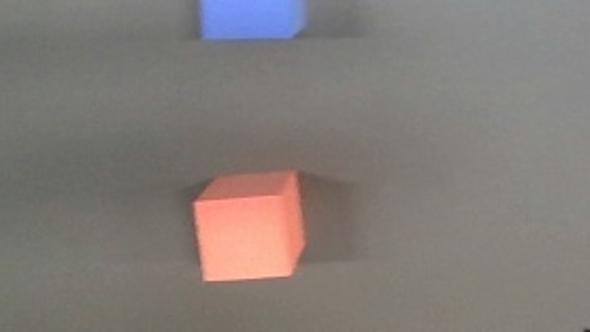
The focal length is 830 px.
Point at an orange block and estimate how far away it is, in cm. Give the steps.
Position in the image: (250, 222)
Opposite edges: (195, 231), (302, 222)
Apparent span = √((302 - 195)² + (231 - 222)²) = 107 px
Real span ≈ 7.5 cm
Distance = focal length × real span / apparent span = 830 × 7.5 / 107 = 58.2 cm
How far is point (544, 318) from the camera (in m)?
0.641
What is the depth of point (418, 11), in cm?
60.7
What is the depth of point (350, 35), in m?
0.613
